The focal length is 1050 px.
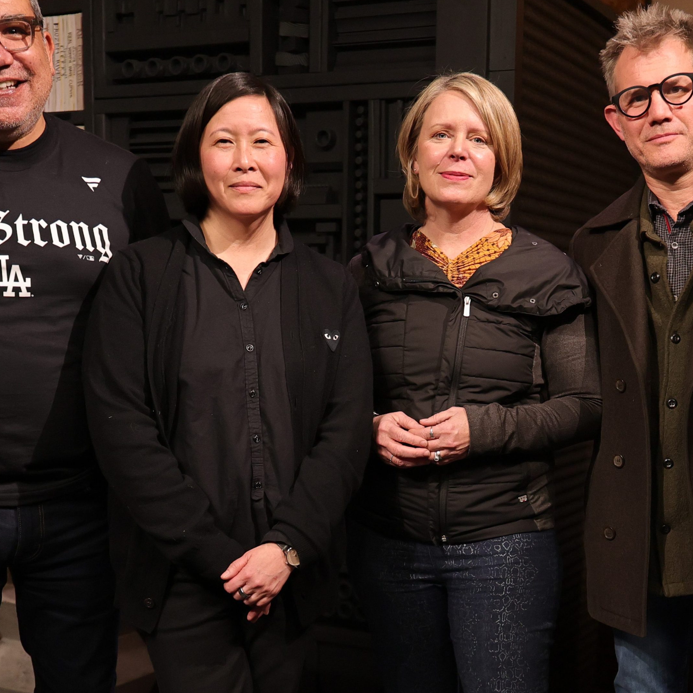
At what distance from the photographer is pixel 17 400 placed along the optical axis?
80.6 inches

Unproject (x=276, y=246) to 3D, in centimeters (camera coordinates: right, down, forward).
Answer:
(-14, -19, 205)

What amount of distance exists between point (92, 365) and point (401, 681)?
0.89 metres

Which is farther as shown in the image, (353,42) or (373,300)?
(353,42)

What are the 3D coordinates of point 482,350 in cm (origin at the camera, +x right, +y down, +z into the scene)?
(26, 1, 203)

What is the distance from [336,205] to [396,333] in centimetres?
114

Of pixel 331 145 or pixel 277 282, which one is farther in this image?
pixel 331 145

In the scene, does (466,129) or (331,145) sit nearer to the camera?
(466,129)

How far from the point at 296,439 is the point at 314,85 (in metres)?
1.55

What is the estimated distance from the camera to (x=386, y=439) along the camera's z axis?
2.03 meters

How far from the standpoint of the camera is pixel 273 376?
1934 millimetres

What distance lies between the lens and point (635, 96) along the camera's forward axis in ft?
6.49

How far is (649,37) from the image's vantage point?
198 centimetres

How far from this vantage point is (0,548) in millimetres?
2064

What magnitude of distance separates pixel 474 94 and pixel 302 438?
2.51ft

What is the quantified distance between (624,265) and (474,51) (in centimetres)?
113

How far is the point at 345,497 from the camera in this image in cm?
195

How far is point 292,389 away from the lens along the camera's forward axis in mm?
1947

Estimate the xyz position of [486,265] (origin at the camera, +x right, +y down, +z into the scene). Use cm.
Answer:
(27, -16, 206)

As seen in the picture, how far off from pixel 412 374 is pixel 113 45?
193 cm

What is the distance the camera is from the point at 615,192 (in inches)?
152
